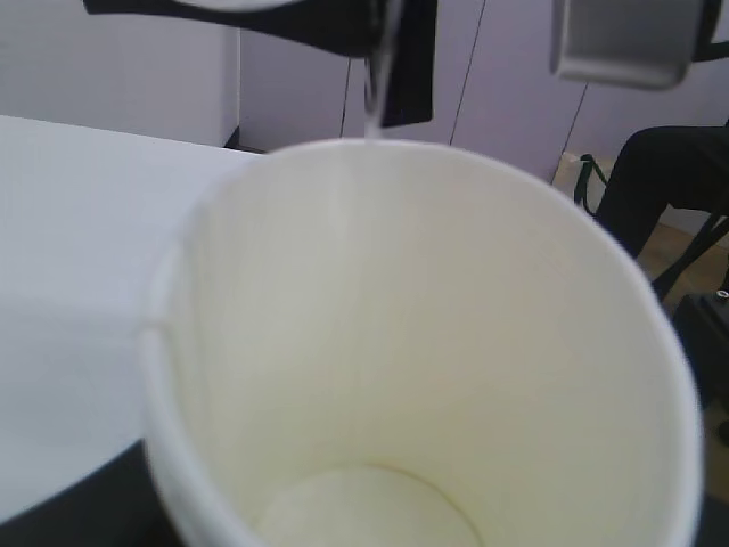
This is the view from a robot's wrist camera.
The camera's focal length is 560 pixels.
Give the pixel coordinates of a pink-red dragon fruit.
Not visible

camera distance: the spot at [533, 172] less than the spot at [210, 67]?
No

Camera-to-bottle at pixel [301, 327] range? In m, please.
Bottle not visible

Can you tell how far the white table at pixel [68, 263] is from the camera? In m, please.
0.30 meters

